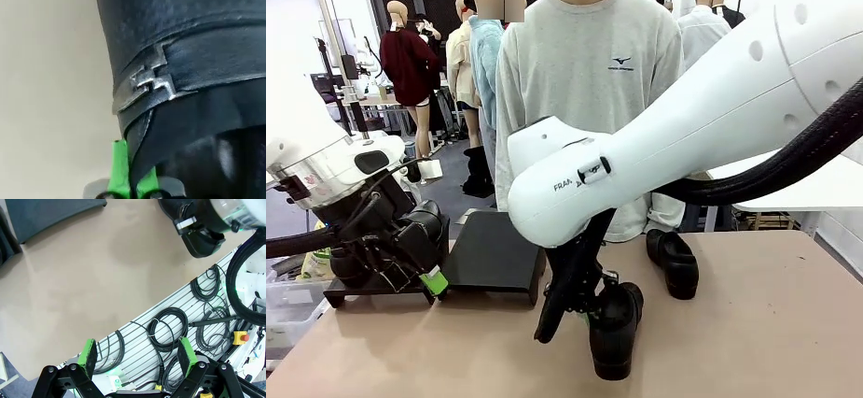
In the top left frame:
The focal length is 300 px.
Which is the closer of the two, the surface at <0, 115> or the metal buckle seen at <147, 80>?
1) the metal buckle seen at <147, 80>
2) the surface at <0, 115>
1
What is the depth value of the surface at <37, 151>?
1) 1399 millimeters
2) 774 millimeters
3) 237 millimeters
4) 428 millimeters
3
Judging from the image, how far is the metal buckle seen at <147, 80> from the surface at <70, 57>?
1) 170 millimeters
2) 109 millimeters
2
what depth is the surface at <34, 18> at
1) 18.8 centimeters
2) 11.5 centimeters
1
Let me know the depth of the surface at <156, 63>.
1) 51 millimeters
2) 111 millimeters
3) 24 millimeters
2
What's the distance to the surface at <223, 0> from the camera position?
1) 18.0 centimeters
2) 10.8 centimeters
2
